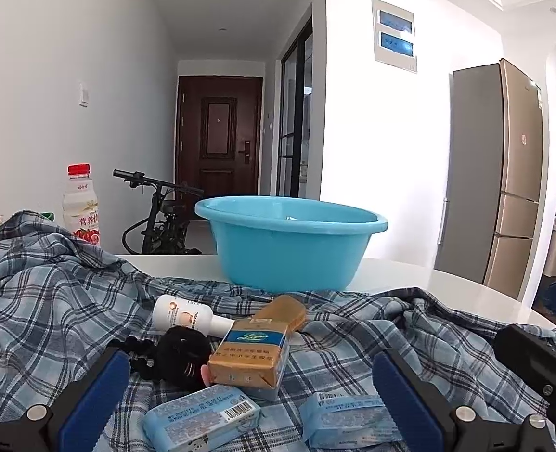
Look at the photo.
1. Okay, the spot at x=288, y=82 versus the spot at x=228, y=77: which one's closer to the camera?
The spot at x=288, y=82.
2. Okay, the spot at x=454, y=180 versus the spot at x=293, y=41: which one's closer to the camera?
The spot at x=454, y=180.
3. Okay, the spot at x=375, y=404 versus the spot at x=393, y=375: which one's closer to the camera?
The spot at x=393, y=375.
4. Could you estimate how far the spot at x=149, y=323 is from the camera? In m, please. Roughly is fine.
Around 0.3 meters.
